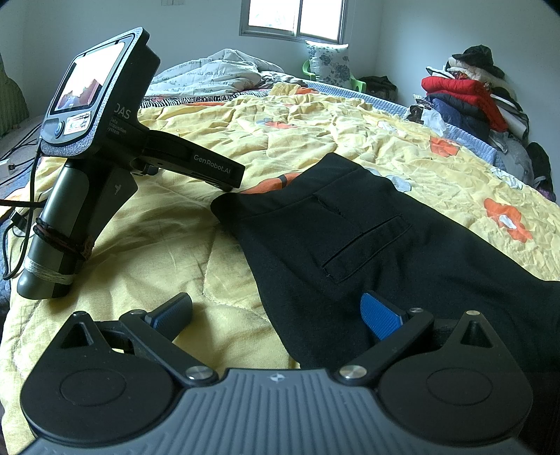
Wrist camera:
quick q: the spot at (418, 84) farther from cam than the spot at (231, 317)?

Yes

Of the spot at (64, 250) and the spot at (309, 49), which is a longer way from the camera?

The spot at (309, 49), it's more distant.

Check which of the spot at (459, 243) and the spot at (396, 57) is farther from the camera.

The spot at (396, 57), I'd say.

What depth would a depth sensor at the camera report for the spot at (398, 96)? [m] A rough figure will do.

Roughly 2.3 m from the viewpoint.

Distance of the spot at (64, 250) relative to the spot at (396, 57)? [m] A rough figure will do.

approx 3.1 m

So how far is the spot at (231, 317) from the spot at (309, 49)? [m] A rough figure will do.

Around 2.4 m.

